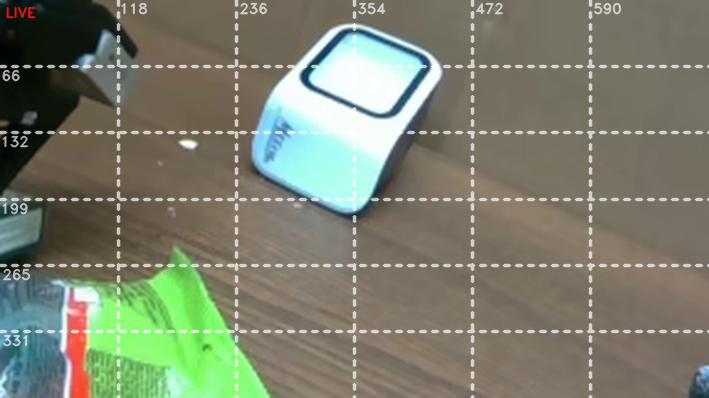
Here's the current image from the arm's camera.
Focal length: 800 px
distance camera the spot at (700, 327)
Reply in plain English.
Estimated at 54.7 centimetres.
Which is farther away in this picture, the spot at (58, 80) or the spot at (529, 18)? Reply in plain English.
The spot at (529, 18), by depth.
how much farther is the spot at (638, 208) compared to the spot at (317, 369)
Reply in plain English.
By about 22.6 centimetres.
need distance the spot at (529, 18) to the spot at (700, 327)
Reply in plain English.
Roughly 24.3 centimetres in a straight line.
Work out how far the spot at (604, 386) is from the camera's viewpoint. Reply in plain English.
Around 45.6 centimetres.
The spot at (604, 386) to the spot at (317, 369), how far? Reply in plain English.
16.4 centimetres or so.
